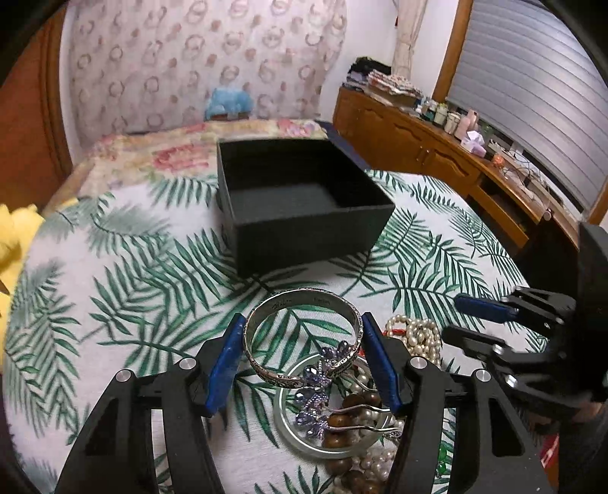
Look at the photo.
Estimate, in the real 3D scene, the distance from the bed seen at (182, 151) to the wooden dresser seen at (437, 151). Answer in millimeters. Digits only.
1355
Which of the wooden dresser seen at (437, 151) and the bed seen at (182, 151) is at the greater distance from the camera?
wooden dresser
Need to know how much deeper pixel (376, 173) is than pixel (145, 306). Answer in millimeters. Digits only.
189
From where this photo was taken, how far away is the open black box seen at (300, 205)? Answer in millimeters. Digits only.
246
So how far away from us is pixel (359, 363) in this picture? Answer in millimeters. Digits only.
139
